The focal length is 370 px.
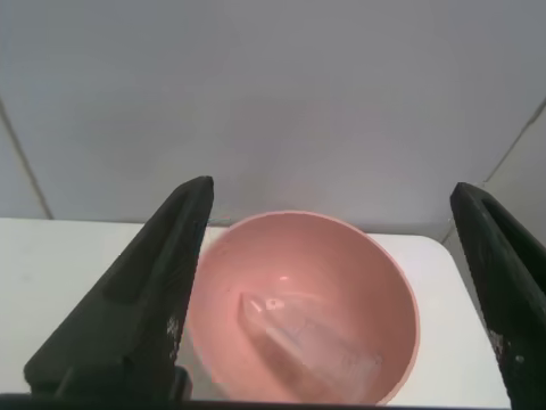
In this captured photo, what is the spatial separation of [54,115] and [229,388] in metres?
0.216

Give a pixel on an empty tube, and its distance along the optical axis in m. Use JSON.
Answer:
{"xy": [307, 342], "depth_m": 0.264}

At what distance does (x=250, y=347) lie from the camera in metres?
0.252

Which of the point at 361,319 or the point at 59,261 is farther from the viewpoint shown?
the point at 59,261

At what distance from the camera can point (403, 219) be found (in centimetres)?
36.8

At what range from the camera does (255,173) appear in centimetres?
31.4

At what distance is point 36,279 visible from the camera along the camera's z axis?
29.3 cm

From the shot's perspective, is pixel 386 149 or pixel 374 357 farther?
pixel 386 149

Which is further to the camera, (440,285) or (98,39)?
(440,285)

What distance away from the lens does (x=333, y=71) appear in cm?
25.2

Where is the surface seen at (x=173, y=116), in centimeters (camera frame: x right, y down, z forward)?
(-7.1, -6.3, 27.2)

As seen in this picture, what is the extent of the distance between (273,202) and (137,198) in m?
0.118

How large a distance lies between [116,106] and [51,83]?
1.56 inches

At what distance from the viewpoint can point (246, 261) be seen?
0.274m

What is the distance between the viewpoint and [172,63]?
0.800 ft

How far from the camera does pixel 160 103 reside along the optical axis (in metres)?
0.263

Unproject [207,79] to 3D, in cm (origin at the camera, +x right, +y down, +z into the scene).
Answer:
(-4.3, -8.4, 25.3)

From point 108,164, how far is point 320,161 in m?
0.168
